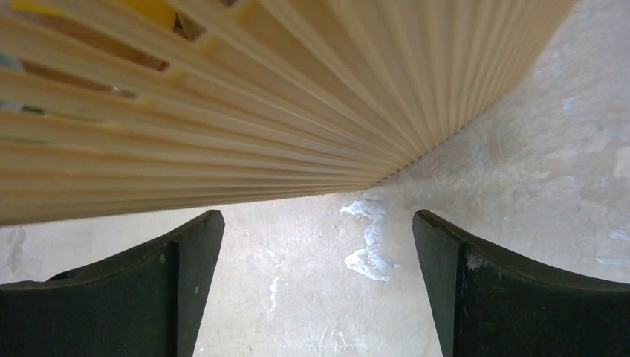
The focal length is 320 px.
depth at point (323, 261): 24 centimeters
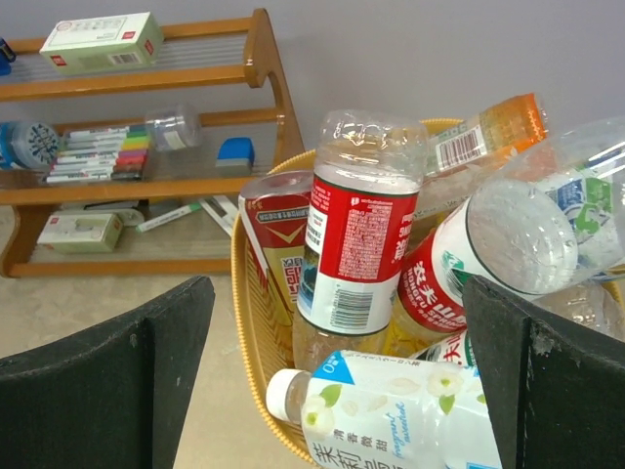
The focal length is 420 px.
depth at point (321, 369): 22 centimeters
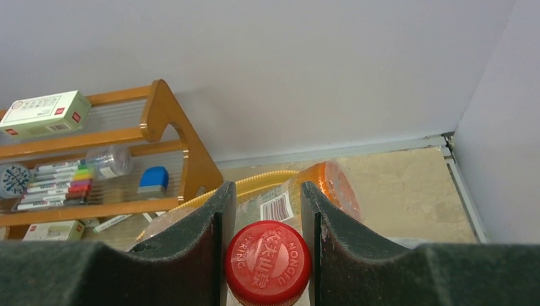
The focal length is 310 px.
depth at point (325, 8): 44 centimeters
